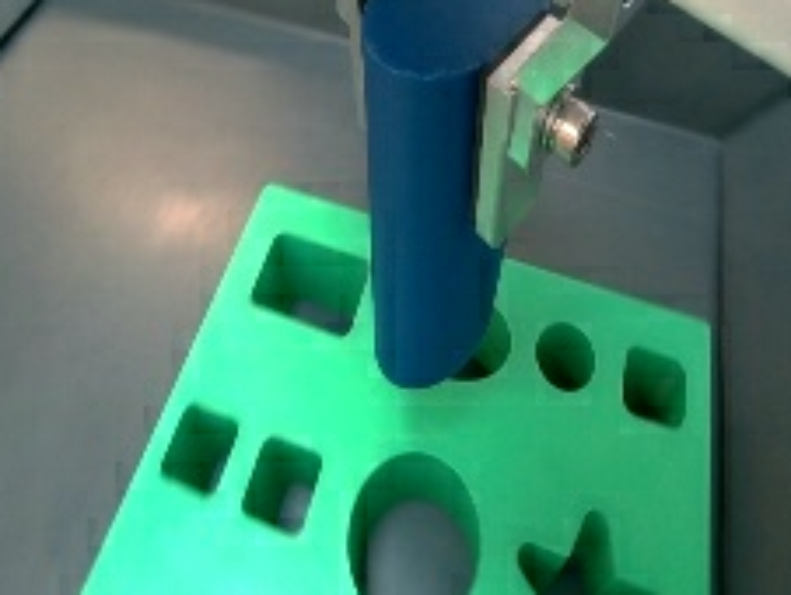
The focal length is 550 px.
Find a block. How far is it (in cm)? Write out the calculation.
Pixel: (568, 460)
Opposite edges: (148, 451), (708, 451)
Span in the image = 708 − 148 = 560 px
Physical span ≈ 23.7 cm
Depth = focal length × physical span / span in the image = 550 × 23.7 / 560 = 23.3 cm
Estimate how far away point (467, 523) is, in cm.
24.1
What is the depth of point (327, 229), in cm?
28.1
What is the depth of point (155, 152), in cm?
37.3
